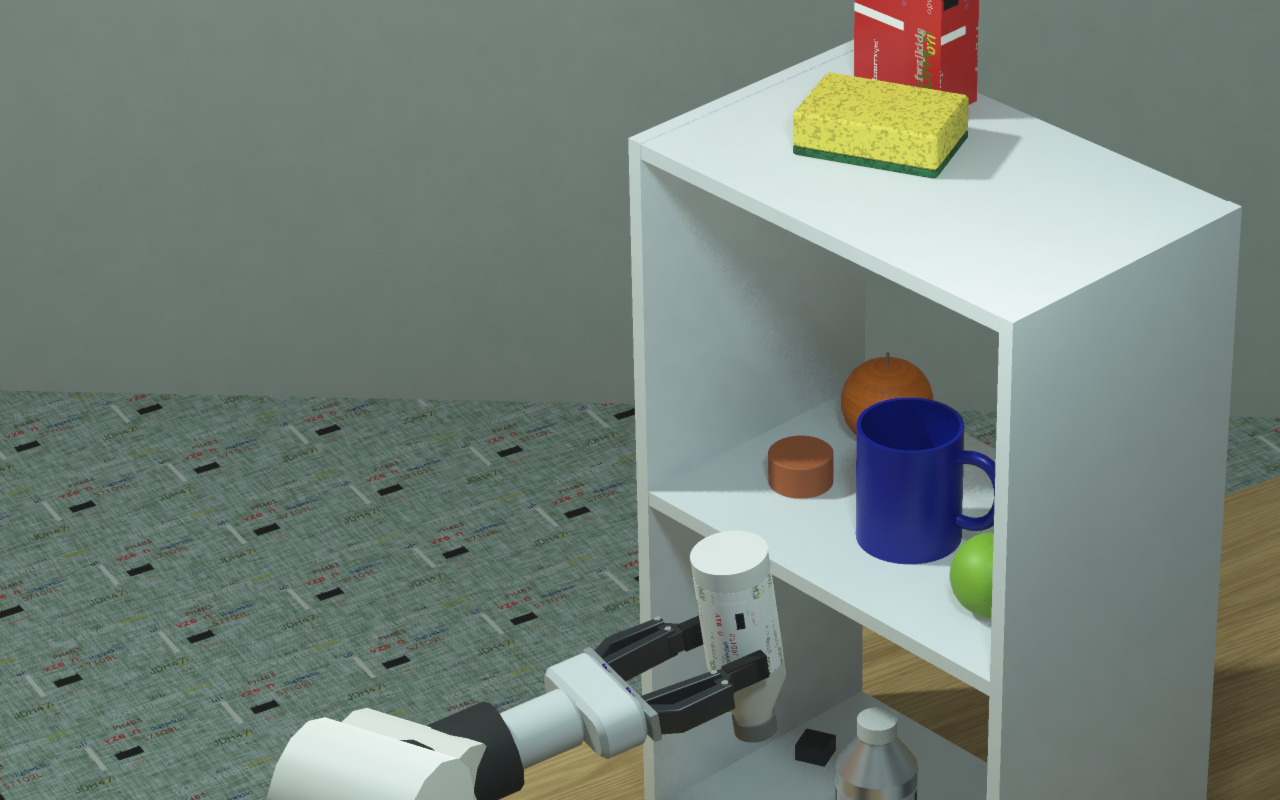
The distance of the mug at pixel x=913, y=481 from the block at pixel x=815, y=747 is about 38cm.
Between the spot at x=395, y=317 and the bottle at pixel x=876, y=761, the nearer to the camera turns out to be the bottle at pixel x=876, y=761.
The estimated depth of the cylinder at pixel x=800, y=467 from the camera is 308cm.
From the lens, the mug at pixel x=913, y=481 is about 298cm away.
